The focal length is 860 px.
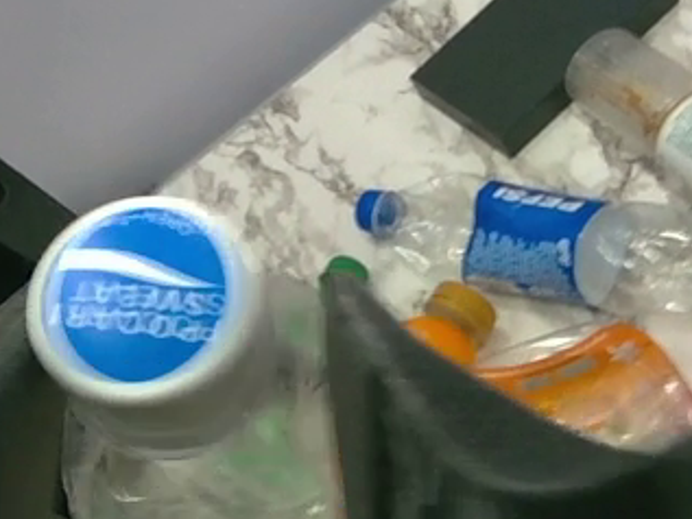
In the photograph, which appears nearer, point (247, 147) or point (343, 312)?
point (343, 312)

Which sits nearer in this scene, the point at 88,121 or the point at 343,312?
the point at 343,312

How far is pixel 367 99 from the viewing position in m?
0.68

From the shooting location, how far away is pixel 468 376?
9.9 centimetres

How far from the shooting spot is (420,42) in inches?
26.79

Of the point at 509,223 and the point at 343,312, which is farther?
the point at 509,223

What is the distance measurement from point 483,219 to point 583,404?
0.13m

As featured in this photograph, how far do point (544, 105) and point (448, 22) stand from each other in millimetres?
142

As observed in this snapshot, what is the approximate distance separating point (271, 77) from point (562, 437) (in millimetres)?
708

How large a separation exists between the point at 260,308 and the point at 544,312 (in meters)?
0.43

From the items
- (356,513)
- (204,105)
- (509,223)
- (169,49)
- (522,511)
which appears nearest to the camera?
(522,511)

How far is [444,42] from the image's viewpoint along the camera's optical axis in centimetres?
67.0

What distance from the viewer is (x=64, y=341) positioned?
0.11 meters

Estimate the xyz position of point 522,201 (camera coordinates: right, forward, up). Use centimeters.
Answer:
(10.1, 51.1, 3.4)

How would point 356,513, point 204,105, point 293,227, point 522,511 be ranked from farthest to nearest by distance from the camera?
point 204,105 → point 293,227 → point 356,513 → point 522,511

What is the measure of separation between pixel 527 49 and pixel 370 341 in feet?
1.72

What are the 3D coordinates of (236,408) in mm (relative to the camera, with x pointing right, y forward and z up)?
(-16, 123, -21)

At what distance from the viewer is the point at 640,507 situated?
42 mm

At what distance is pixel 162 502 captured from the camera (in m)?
0.16

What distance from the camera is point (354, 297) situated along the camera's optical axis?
0.421 ft

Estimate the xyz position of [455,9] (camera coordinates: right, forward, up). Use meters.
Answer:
(0.086, 0.681, 0.199)

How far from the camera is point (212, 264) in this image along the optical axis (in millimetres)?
115
